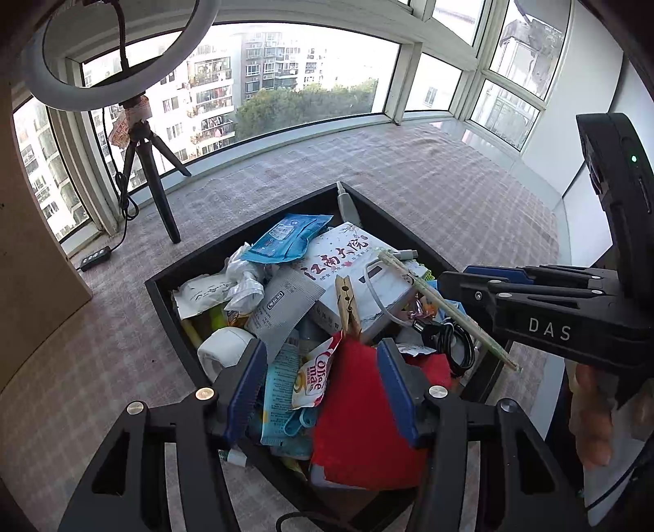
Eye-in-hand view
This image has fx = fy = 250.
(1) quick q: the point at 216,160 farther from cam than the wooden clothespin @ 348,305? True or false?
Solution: true
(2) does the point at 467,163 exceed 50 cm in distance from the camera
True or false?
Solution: true
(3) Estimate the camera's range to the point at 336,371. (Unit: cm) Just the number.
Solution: 17.6
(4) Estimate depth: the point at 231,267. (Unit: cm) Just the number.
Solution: 23.9
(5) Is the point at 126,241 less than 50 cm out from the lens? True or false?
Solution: true
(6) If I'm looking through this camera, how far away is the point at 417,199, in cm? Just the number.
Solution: 46.8
